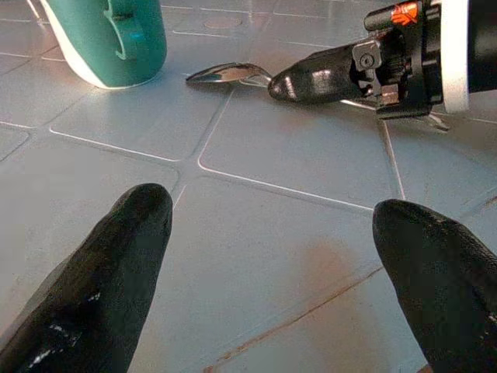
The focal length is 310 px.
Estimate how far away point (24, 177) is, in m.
0.167
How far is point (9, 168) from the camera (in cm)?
17.4
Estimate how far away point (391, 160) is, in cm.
16.7
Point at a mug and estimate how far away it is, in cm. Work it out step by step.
Pixel: (111, 40)
Edge pixels: (60, 44), (165, 44)
Size in the image = 165 − 60 = 105 px
Actual size ≈ 7.3 cm
Depth = focal length × actual size / size in the image = 310 × 7.3 / 105 = 21.6 cm
